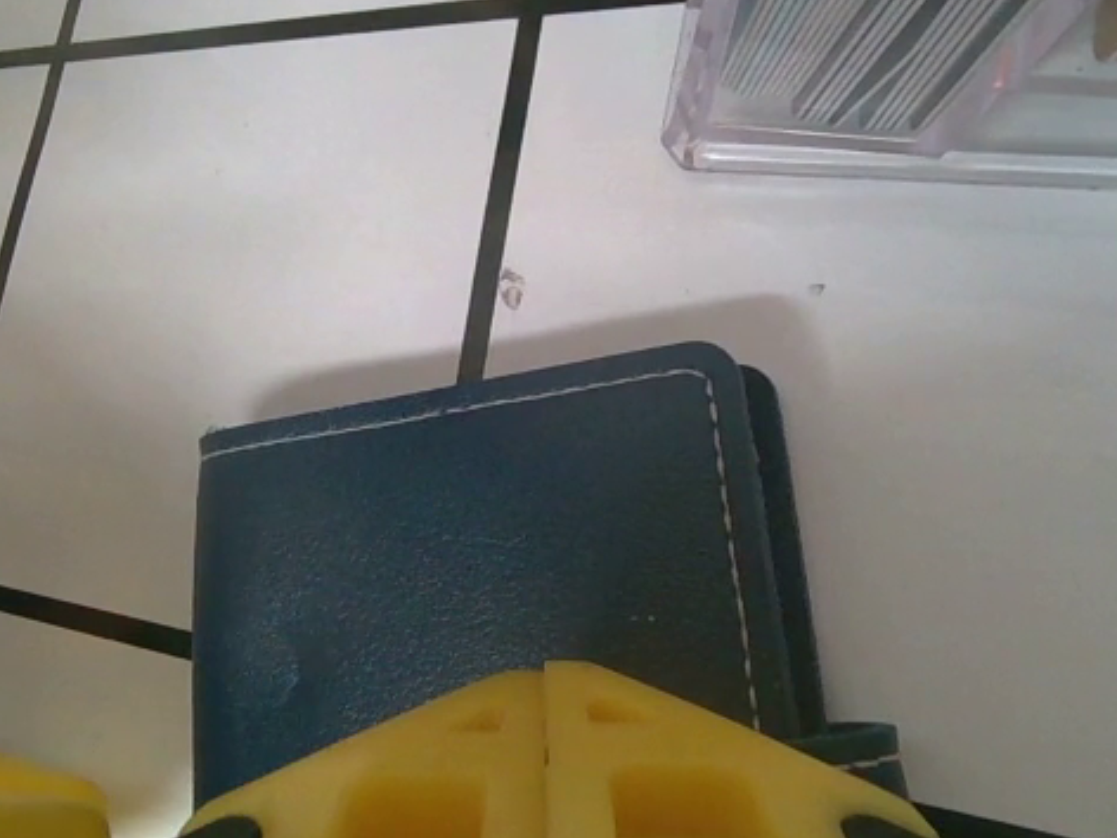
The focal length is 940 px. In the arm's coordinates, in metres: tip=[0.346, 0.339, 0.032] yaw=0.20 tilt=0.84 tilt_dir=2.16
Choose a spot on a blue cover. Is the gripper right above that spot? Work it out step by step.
Blue cover: pixel (403, 548)
Going straight down, the gripper lands at: (613, 708)
Gap right in the picture ≈ -0.021 m
Gap up in the picture ≈ 0.018 m
Picture right, in the arm's axes = (cos(yaw), sin(yaw)) = (cos(0.20), sin(0.20)) = (0.980, 0.199)
Picture up, in the arm's axes = (-sin(yaw), cos(yaw)) = (-0.199, 0.980)
Move = gap right * picture right + gap up * picture up = -0.021 * (0.980, 0.199) + 0.018 * (-0.199, 0.980) = (-0.024, 0.013) m
Goal = tip + move = (0.346, 0.339) + (-0.024, 0.013) = (0.322, 0.352) m
Length of the move = sqrt((-0.024)^2 + 0.013^2) = 0.027 m
Lined up (within 0.02 m)? 0.027 >= 0.02, so no
